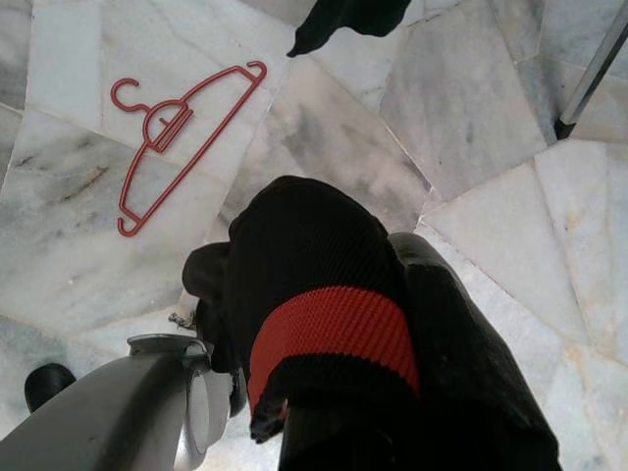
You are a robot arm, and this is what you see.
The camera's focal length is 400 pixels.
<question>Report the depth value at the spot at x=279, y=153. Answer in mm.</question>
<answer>About 658 millimetres.</answer>
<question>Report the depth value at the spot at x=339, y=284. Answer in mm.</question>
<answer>About 72 millimetres.</answer>
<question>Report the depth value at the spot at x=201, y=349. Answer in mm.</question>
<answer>About 328 millimetres.</answer>
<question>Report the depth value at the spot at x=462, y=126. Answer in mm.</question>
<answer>About 702 millimetres.</answer>
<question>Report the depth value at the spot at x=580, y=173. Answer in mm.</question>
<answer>About 724 millimetres.</answer>
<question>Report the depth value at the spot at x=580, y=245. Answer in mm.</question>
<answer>About 716 millimetres.</answer>
